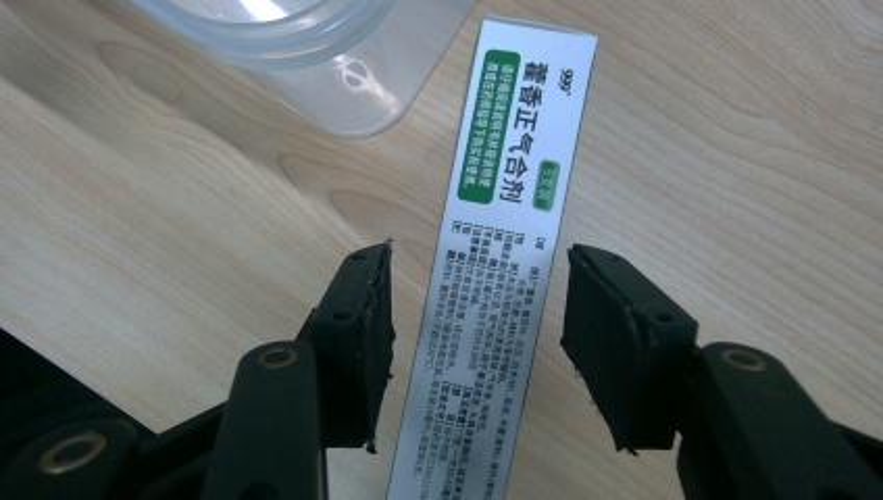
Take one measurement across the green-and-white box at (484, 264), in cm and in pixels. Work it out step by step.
Physical span ≈ 2.7 cm
Edges: (437, 255), (549, 278)
Span in the image = √((549 − 437)² + (278 − 255)²) = 114 px
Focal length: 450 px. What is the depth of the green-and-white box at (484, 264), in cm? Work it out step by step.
Distance = focal length × physical span ÷ span in the image = 450 × 2.7 ÷ 114 = 10.7 cm
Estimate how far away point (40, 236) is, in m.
0.204
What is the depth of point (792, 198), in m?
0.194
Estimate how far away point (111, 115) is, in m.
0.203
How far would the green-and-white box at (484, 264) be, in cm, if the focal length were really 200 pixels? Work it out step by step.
Distance = focal length × physical span ÷ span in the image = 200 × 2.7 ÷ 114 = 4.7 cm
